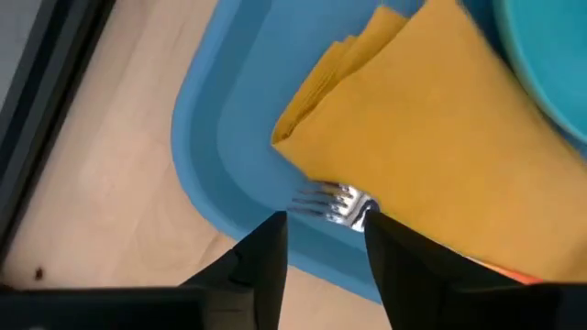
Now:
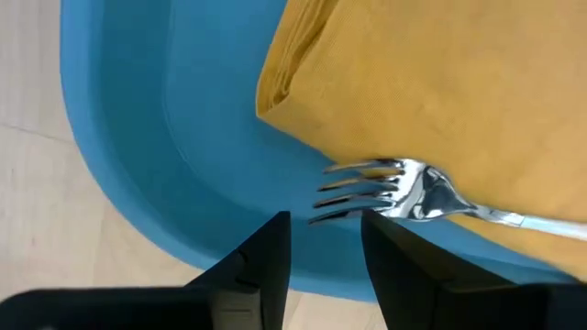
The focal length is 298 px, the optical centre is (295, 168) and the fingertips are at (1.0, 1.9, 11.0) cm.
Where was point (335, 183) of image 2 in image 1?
[308, 193]
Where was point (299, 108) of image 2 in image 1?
[295, 145]
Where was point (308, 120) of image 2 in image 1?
[299, 152]
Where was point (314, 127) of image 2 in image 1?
[301, 157]
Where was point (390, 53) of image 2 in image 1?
[350, 124]
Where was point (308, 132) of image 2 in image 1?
[298, 159]
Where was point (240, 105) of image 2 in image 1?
[262, 136]
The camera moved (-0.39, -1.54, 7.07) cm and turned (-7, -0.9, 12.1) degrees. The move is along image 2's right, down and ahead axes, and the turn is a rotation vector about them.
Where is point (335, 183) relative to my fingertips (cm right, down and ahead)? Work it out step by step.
Match in image 1: (308, 193)
Lens distortion: small
Without the rotation = (308, 193) rotated by (7, 0.9, -12.1) degrees = (314, 153)
Parallax in y = 153 - 183 = -30 px
Pixels from centre = 153 - 168 = -15 px
Depth = (focal length × move down - pixels from centre × move ahead) / parallax = (298 × (-1.54) - (-15) × 7.07) / (-30) = (-458.92 - (-106.05)) / (-30) = -352.87 / (-30) = 11.8 cm
Right of the camera = (x - centre x) × depth / focal length = (335 - 295) × 11.8 / 298 = 1.6 cm
Down from the camera = (y - centre y) × depth / focal length = (183 - 168) × 11.8 / 298 = 0.6 cm
Offset = (right, down, depth) - fingertips = (1.6, 0.6, 11.8) - (1.0, 1.9, 11.0) = (0.6, -1.3, 0.8) cm
Between the fingers? maybe
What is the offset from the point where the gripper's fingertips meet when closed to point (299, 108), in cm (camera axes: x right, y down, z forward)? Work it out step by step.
Match in image 1: (295, 145)
Lens distortion: small
Without the rotation = (295, 145) rotated by (7, 0.9, -12.1) degrees = (291, 108)
Parallax in x = 291 - 299 = -8 px, too small to triangulate
Depth ≈ 9.0 cm
Right of the camera = (x - centre x) × depth / focal length = (299 - 295) × 9.0 / 298 = 0.1 cm
Down from the camera = (y - centre y) × depth / focal length = (108 - 168) × 9.0 / 298 = -1.8 cm
Offset = (right, down, depth) - fingertips = (0.1, -1.8, 9.0) - (1.0, 1.9, 11.0) = (-0.9, -3.7, -2.0) cm
Between the fingers? no
